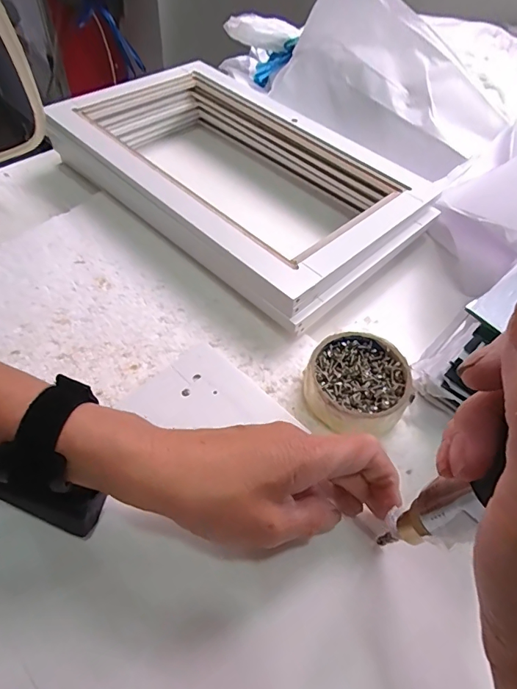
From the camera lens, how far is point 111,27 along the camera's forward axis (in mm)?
1173

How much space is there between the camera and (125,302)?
0.430 m

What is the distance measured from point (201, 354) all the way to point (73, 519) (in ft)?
0.561

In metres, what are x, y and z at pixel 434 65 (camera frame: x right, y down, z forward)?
(0.225, -0.357, 0.553)

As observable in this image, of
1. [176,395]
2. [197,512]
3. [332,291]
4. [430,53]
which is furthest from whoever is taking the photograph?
[430,53]

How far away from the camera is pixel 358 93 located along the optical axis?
57.5cm

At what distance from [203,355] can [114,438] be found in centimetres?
16.8

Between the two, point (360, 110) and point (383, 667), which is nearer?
point (383, 667)

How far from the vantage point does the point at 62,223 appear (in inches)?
19.54

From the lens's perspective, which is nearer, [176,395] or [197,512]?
[197,512]

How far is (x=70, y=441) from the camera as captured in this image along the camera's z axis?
0.224 m

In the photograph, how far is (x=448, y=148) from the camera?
546 mm

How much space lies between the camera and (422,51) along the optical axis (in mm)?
553

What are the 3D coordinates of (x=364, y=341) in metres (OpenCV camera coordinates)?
(0.093, -0.002, 0.377)

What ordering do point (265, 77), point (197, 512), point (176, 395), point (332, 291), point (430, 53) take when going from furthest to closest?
point (265, 77) > point (430, 53) > point (332, 291) > point (176, 395) > point (197, 512)

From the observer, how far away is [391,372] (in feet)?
1.178

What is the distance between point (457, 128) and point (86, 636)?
64.1 centimetres

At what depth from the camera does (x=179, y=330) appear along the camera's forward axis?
0.412 m

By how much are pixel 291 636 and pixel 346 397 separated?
16.7 centimetres

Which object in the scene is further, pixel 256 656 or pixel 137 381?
pixel 137 381

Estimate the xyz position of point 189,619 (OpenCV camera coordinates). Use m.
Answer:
(-0.041, 0.166, 0.260)

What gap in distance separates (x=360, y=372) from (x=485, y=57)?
55.4 cm

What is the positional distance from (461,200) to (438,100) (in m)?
0.150
